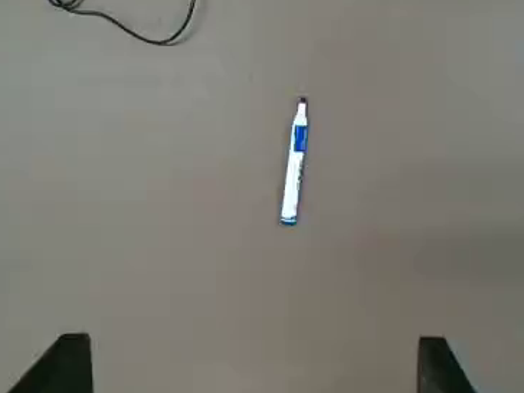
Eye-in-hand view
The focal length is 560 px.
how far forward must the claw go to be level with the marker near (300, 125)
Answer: 44.5 cm
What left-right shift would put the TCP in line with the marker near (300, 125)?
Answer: right: 1.4 cm
